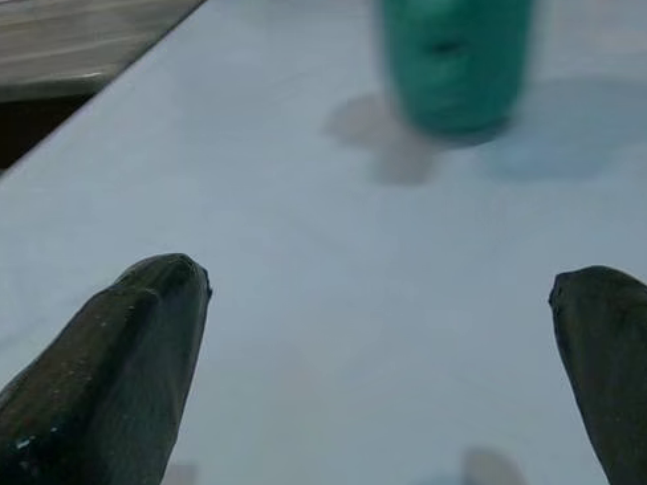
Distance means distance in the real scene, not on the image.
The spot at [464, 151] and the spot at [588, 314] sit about 15 cm from each other.
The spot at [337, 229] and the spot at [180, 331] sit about 12 cm from each other.
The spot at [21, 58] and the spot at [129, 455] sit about 49 cm from each other.
